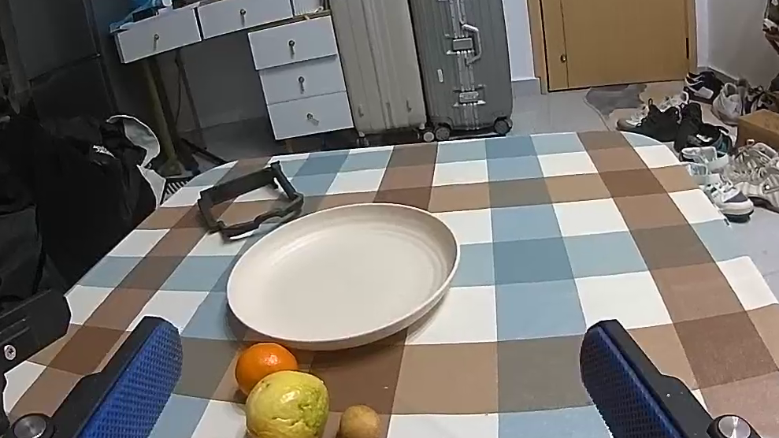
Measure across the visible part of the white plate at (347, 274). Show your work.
True span ≈ 20.5 cm
Opposite edges: (233, 313), (454, 239)
Span in pixels = √((454 − 233)² + (313 − 239)²) = 233 px
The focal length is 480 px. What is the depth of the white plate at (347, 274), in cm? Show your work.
Distance = focal length × true span ÷ span in pixels = 480 × 20.5 ÷ 233 = 42.2 cm
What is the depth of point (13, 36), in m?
2.000
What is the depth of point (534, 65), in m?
2.378
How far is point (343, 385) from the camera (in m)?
0.324
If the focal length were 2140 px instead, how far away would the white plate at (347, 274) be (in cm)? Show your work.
Distance = focal length × true span ÷ span in pixels = 2140 × 20.5 ÷ 233 = 188.3 cm
